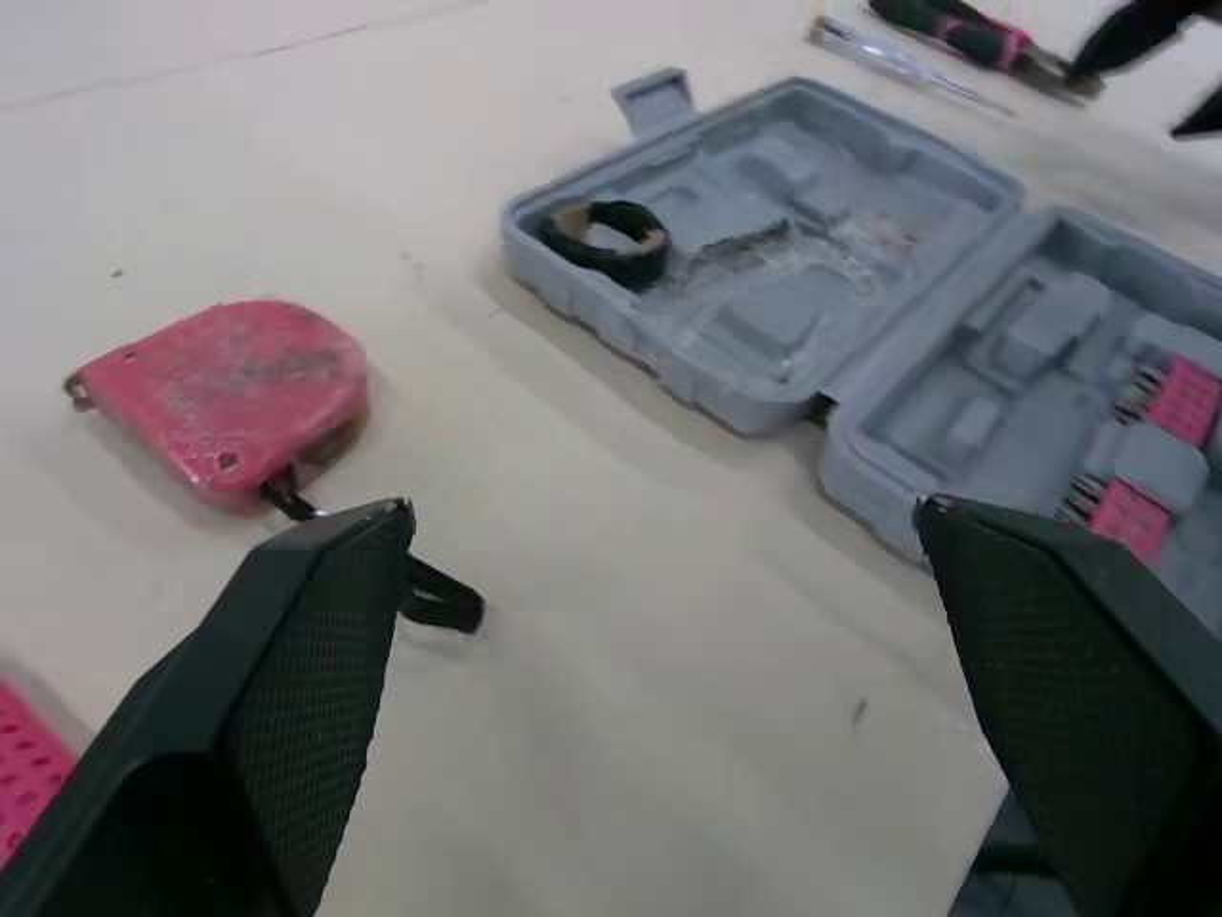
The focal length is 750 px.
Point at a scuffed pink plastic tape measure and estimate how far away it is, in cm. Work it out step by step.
Pixel: (220, 392)
Edges: (160, 331), (334, 459)
Size in pixels = √((334 - 160)² + (459 - 331)²) = 216 px
True size ≈ 5.6 cm
Depth = focal length · true size / size in pixels = 750 · 5.6 / 216 = 19.4 cm
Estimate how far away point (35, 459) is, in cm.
18.3
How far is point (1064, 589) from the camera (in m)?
0.071
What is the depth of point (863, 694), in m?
0.174
